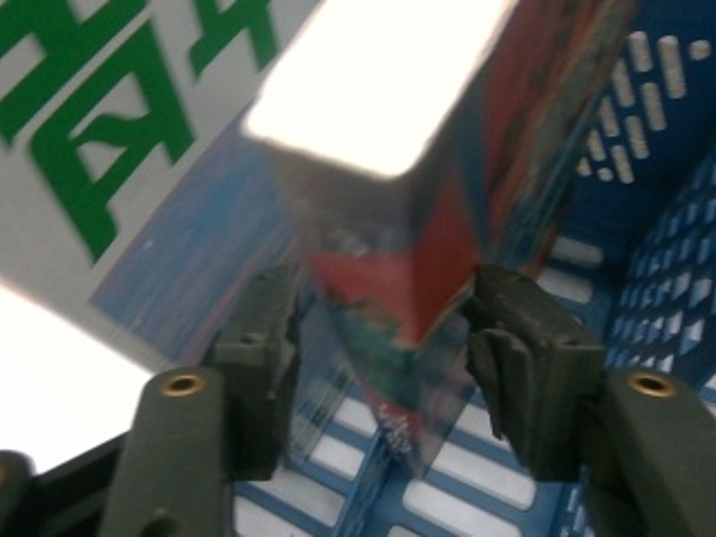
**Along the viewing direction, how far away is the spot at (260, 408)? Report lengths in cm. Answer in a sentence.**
The estimated depth of the spot at (260, 408) from the camera is 7.3 centimeters.

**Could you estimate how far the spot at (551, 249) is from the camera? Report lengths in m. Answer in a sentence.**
The spot at (551, 249) appears at a camera distance of 0.283 meters.

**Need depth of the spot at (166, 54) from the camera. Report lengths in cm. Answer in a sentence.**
The spot at (166, 54) appears at a camera distance of 9.8 centimeters.

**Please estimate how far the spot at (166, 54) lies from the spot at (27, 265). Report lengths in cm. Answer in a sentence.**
The vector from the spot at (166, 54) to the spot at (27, 265) has a length of 5.0 centimeters.

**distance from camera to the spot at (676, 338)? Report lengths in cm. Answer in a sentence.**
The range from the camera to the spot at (676, 338) is 16.7 centimeters.

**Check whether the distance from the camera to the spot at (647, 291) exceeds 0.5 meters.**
no

